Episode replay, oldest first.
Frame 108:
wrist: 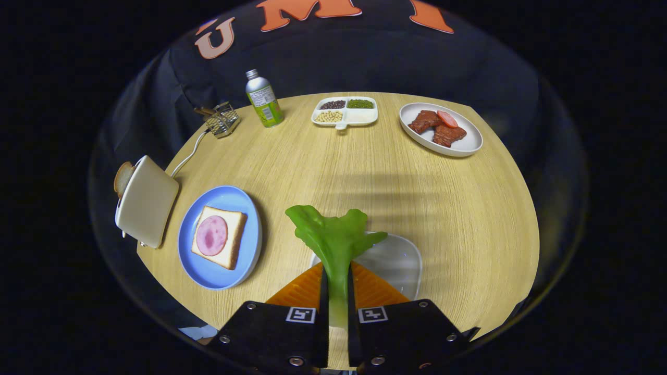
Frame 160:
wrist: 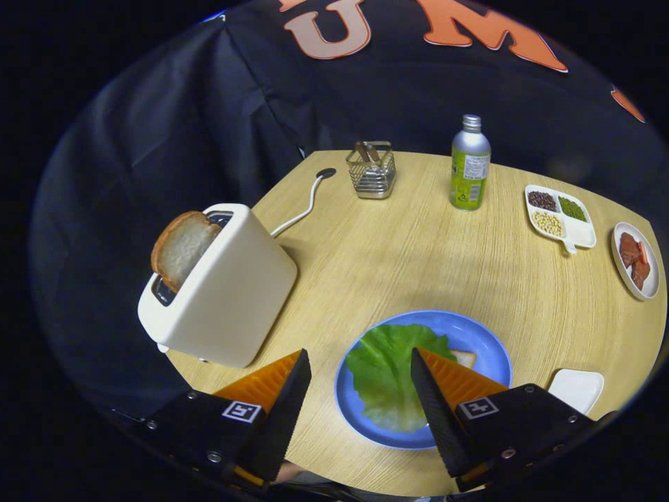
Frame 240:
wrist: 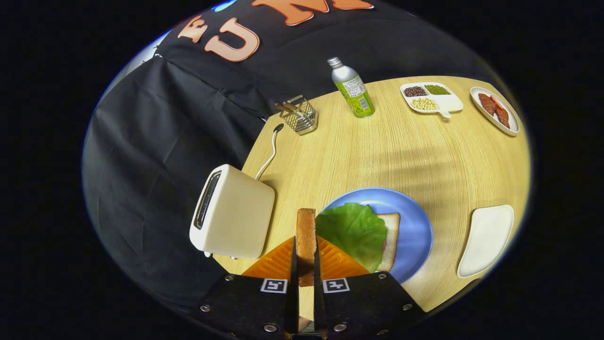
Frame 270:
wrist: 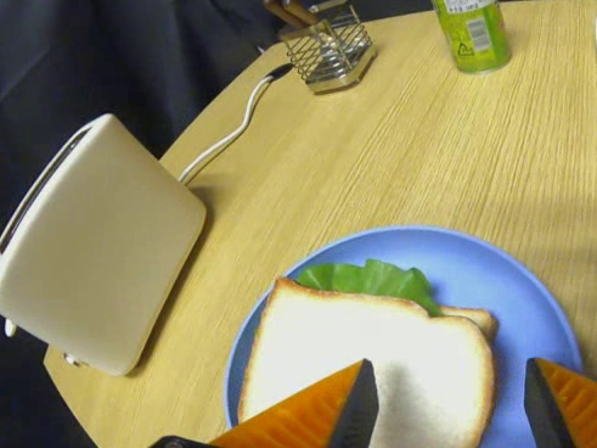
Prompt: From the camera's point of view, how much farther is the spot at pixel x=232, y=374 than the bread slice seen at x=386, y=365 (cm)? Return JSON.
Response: {"estimate_cm": 8.0}

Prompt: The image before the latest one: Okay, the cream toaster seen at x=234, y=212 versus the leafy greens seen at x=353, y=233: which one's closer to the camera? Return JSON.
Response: {"estimate": "leafy greens"}

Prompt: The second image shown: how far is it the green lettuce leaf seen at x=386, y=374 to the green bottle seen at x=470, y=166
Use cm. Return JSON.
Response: {"estimate_cm": 34.9}

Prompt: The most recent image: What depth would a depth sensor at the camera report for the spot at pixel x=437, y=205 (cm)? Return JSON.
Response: {"estimate_cm": 27.2}

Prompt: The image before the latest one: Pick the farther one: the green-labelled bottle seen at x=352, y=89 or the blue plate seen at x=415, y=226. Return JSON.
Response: {"estimate": "green-labelled bottle"}

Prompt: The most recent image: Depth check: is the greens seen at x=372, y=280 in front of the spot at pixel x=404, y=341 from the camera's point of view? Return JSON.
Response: {"estimate": false}

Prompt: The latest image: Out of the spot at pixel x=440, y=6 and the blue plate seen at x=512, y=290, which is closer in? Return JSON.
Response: {"estimate": "blue plate seen at x=512, y=290"}

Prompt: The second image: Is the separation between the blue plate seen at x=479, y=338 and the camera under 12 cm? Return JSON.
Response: {"estimate": false}

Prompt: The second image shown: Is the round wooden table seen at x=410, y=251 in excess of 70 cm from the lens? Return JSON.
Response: {"estimate": false}

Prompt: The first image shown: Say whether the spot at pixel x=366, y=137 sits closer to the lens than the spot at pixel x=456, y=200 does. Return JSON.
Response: {"estimate": false}

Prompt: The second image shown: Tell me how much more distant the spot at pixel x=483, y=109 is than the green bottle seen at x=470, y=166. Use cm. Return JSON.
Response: {"estimate_cm": 9.0}

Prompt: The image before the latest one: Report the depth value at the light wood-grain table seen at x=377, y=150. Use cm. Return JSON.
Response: {"estimate_cm": 29.6}

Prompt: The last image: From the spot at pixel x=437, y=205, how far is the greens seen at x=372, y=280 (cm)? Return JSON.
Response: {"estimate_cm": 9.1}

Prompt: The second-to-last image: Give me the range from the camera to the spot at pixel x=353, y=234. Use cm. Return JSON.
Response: {"estimate_cm": 20.8}

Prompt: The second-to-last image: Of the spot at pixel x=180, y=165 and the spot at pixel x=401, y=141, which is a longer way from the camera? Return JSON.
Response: {"estimate": "spot at pixel x=180, y=165"}

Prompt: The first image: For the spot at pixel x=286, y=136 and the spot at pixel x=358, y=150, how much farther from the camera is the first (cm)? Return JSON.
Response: {"estimate_cm": 6.2}

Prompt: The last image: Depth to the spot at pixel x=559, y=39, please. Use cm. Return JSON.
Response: {"estimate_cm": 31.8}

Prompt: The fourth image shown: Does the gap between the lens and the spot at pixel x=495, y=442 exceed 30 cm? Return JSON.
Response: {"estimate": false}

